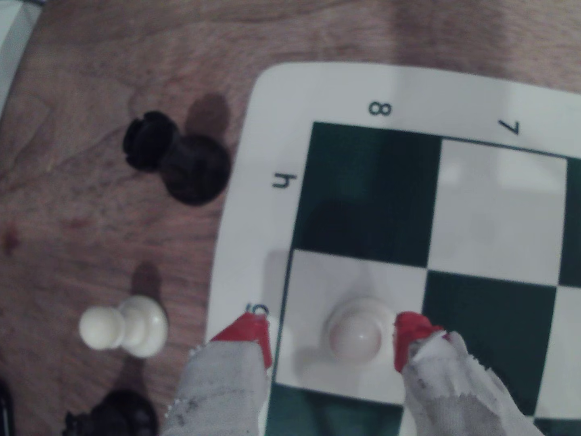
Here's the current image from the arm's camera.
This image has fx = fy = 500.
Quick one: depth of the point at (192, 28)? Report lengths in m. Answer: 0.164 m.
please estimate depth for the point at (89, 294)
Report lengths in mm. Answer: 154 mm.
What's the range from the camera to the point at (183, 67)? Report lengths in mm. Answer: 161 mm.
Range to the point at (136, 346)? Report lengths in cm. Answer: 13.9 cm.
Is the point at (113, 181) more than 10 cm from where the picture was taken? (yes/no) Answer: Yes.
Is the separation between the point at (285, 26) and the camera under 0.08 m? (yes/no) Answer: No.
